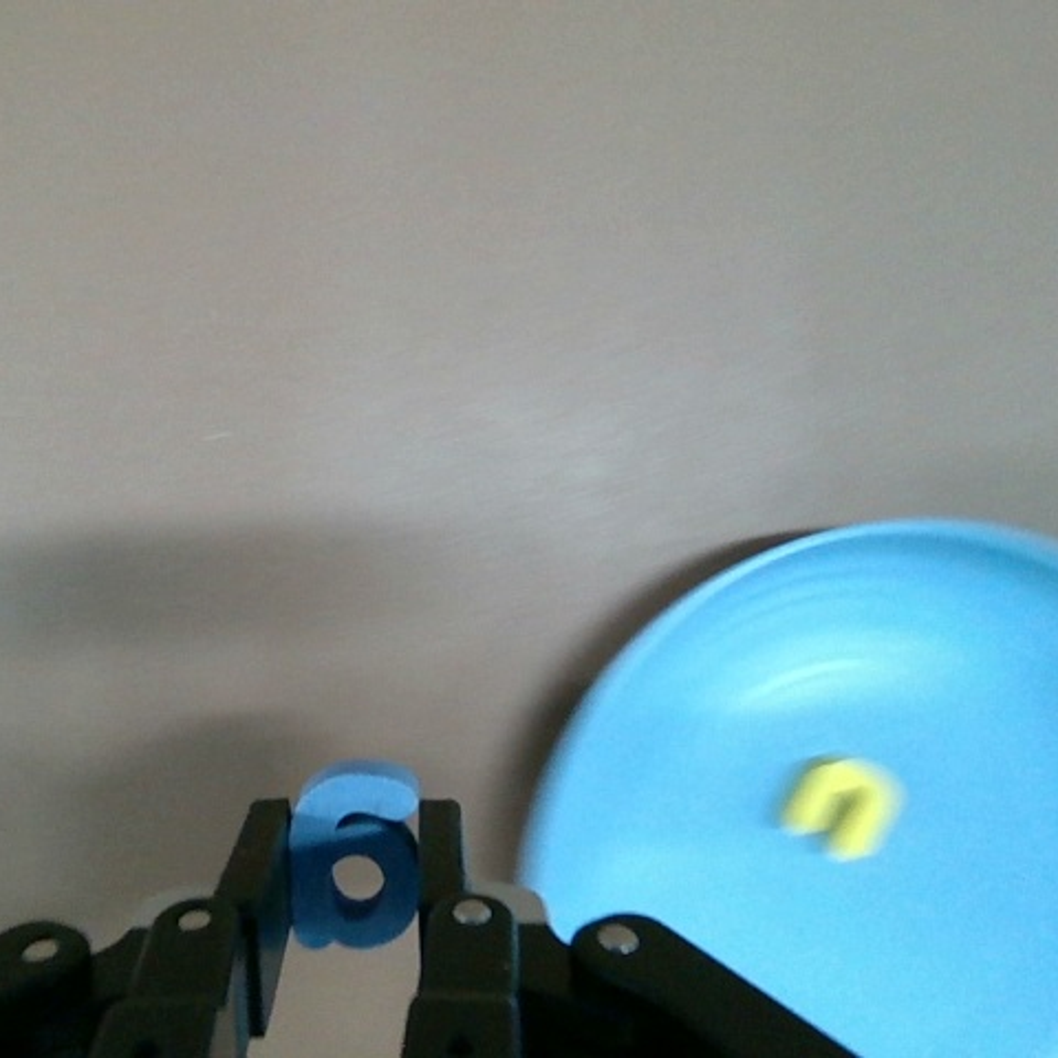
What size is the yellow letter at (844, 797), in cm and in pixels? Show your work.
Actual size ≈ 2.6 cm
Edge pixels: (818, 842), (867, 761)
Size in the image = sqrt((867 - 818)^2 + (842 - 761)^2) = 95 px
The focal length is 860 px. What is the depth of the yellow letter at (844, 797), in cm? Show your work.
Depth = focal length * actual size / size in the image = 860 * 2.6 / 95 = 23.5 cm
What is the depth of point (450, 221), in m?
0.24
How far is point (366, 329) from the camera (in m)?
0.24
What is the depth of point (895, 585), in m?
0.23
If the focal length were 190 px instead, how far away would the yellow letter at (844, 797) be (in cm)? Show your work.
Depth = focal length * actual size / size in the image = 190 * 2.6 / 95 = 5.2 cm
